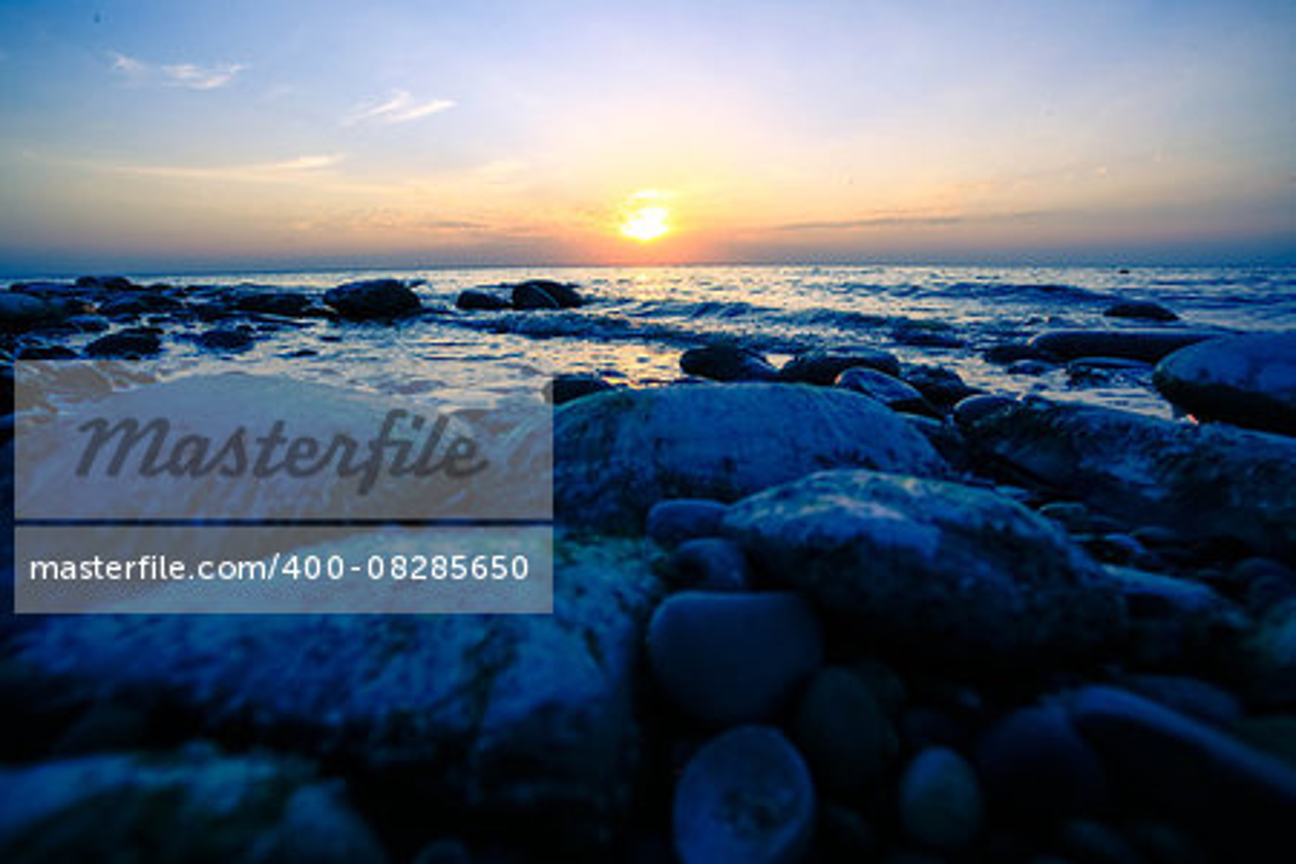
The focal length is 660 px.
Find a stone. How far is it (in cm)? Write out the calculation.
Location: (931, 568)
Opposite edges: (730, 511), (1121, 623)
Apparent span = √((1121 - 730)² + (623 - 511)²) = 407 px
Actual span ≈ 34.8 cm
Distance from the camera = focal length × actual span / apparent span = 660 × 34.8 / 407 = 56.4 cm
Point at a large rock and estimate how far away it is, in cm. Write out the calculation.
Location: (396, 689)
Opposite edges: (15, 660), (626, 701)
Apparent span = √((626 - 15)² + (701 - 660)²) = 612 px
Actual span ≈ 47.8 cm
Distance from the camera = focal length × actual span / apparent span = 660 × 47.8 / 612 = 51.5 cm
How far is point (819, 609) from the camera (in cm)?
58.0
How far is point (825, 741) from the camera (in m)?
0.494
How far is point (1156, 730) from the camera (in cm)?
43.9
